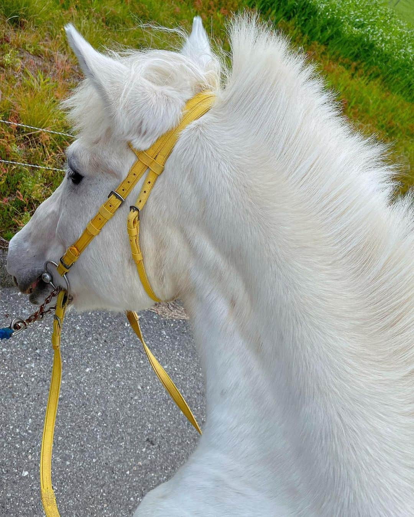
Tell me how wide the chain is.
16 millimeters
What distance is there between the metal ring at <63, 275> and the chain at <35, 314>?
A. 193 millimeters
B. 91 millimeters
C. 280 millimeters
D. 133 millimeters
D
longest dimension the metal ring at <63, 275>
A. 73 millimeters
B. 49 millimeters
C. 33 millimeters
A
